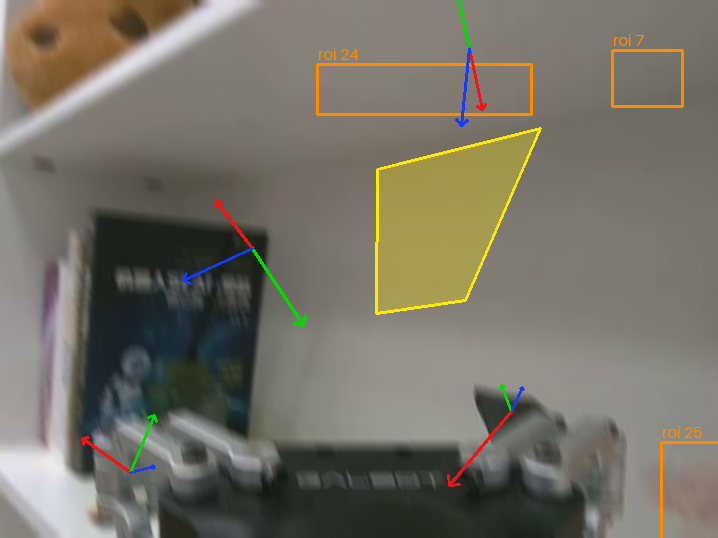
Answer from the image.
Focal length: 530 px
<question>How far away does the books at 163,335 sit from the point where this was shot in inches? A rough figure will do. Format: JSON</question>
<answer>{"value_in": 21}</answer>
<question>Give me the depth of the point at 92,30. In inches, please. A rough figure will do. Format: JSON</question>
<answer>{"value_in": 21}</answer>
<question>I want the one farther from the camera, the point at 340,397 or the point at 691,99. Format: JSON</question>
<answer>{"value": "point at 340,397"}</answer>
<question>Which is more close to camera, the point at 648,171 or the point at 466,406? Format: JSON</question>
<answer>{"value": "point at 648,171"}</answer>
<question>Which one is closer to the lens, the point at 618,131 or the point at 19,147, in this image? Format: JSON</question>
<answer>{"value": "point at 618,131"}</answer>
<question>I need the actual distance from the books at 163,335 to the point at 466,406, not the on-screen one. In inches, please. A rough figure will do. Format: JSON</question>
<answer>{"value_in": 12}</answer>
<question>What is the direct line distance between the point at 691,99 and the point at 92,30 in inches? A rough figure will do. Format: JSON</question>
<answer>{"value_in": 21}</answer>
